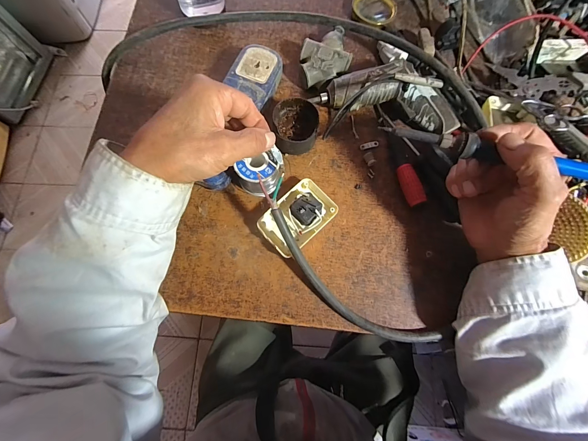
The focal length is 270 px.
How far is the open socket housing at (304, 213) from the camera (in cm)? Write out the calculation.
Opposite edges: (269, 242), (323, 192)
Physical span ≈ 9.0 cm
Span in the image = √((323 - 269)² + (242 - 192)²) = 74 px
Distance from the camera = focal length · physical span / span in the image = 270 · 9.0 / 74 = 32.8 cm
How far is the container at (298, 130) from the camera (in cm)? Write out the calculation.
Opposite edges: (296, 97), (296, 155)
Physical span ≈ 7.4 cm
Span in the image = 155 - 97 = 58 px
Distance from the camera = focal length · physical span / span in the image = 270 · 7.4 / 58 = 34.4 cm
